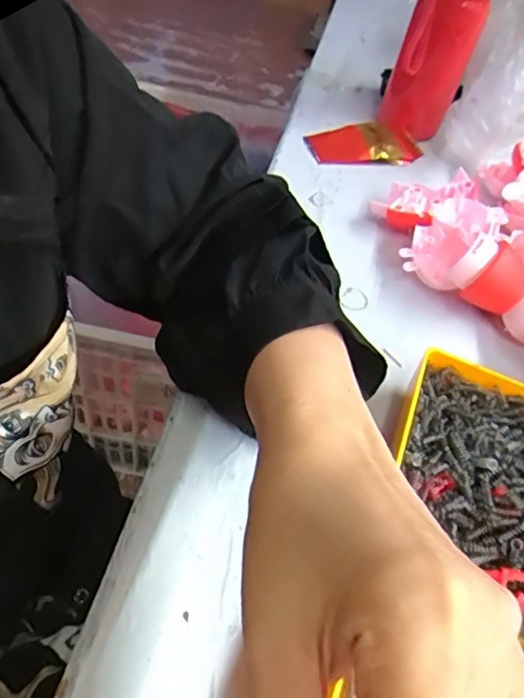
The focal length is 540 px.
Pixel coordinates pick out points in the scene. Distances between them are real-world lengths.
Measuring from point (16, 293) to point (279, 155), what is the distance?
1.220 ft

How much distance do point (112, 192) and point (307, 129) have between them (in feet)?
1.308

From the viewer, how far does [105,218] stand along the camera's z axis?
27.9 centimetres

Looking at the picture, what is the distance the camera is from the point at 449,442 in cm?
30.0

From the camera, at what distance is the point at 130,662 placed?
0.773 feet

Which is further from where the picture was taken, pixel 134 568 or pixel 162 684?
pixel 134 568

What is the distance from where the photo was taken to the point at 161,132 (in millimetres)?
279

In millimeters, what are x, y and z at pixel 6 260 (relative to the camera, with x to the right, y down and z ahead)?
(-113, -39, 236)

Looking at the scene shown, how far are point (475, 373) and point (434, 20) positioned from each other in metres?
0.396

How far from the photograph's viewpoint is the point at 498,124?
0.554 metres

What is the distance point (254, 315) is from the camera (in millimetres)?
251

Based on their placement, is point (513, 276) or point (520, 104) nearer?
point (513, 276)

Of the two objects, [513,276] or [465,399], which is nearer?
[465,399]

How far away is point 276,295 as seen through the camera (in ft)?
0.825

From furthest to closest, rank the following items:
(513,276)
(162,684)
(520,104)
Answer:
(520,104)
(513,276)
(162,684)

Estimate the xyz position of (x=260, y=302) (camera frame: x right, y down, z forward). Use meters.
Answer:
(-0.001, -0.022, 0.254)

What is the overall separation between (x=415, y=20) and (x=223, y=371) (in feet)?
1.562

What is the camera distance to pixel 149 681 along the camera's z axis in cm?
23.3

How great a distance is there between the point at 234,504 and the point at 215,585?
43 mm

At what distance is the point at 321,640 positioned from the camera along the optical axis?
131 millimetres

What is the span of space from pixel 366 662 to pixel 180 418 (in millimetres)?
214

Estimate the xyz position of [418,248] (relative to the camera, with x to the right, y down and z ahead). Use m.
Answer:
(0.126, -0.081, 0.440)

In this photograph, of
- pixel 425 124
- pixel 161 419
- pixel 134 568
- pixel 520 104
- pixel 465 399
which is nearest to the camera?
pixel 134 568
